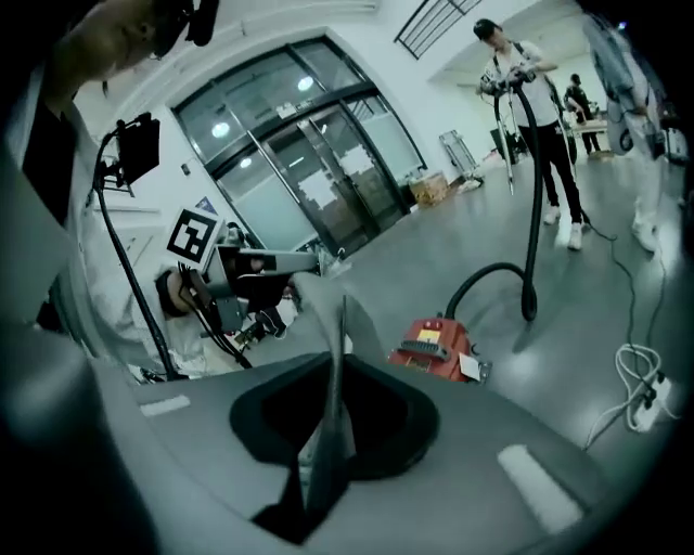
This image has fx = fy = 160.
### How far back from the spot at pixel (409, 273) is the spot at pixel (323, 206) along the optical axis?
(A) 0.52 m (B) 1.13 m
B

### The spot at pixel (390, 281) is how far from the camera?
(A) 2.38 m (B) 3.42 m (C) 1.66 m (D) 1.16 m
C

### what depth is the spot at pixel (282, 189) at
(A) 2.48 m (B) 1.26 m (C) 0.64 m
A

